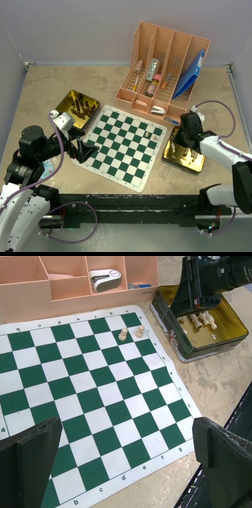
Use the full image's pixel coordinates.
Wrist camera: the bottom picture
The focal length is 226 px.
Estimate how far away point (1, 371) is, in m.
0.361
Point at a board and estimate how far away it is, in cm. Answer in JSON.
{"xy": [88, 387], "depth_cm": 39.2}
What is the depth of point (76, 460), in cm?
33.6
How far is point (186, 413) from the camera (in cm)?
42.7
